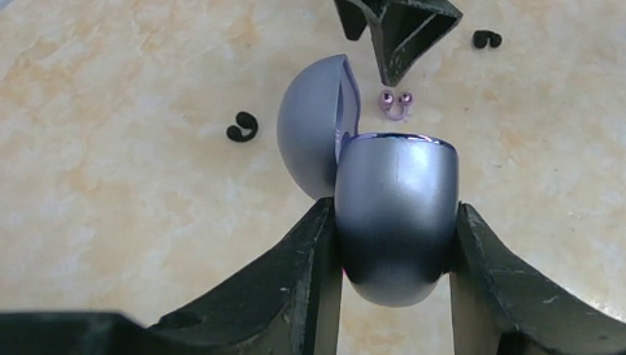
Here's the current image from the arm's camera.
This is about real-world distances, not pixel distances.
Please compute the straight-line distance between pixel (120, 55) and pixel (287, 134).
47.4 cm.
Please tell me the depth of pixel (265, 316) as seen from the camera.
7.8 cm.
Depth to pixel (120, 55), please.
55.8 cm.
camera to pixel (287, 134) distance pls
13.1 cm.
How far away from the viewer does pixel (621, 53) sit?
47.5 cm.
